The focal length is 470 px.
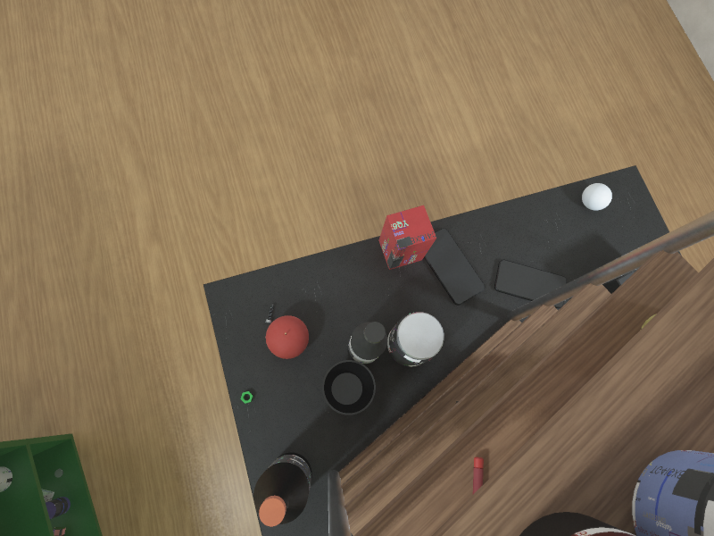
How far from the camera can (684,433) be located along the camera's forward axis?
0.32 meters

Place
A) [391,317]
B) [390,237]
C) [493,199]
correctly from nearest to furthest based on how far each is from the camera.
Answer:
[390,237] → [391,317] → [493,199]

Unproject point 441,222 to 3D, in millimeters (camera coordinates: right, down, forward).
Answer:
(177, -94, 994)

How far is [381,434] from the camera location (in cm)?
86.3

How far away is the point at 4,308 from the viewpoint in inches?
63.81

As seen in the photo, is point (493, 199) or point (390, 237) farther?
point (493, 199)

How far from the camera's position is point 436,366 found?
35.89 inches

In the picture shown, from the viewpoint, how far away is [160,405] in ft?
5.14

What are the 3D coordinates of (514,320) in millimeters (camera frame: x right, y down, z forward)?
(307, 102, 927)

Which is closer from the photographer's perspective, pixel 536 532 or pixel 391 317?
pixel 536 532

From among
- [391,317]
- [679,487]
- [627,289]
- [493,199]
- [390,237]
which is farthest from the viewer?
[493,199]

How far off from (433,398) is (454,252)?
29.4 cm

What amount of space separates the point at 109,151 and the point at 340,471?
5.086 ft

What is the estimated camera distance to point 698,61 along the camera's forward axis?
2.10 meters

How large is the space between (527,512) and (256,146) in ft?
5.72

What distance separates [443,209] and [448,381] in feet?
3.42

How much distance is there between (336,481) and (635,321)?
1.564 feet

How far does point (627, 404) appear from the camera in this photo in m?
0.32

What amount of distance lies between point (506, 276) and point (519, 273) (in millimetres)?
29

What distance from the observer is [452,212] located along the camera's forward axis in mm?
1824

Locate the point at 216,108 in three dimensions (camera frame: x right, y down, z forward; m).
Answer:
(-0.558, -0.632, 1.884)

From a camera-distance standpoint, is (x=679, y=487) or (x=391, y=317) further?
(x=391, y=317)

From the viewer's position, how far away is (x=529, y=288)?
0.96 m
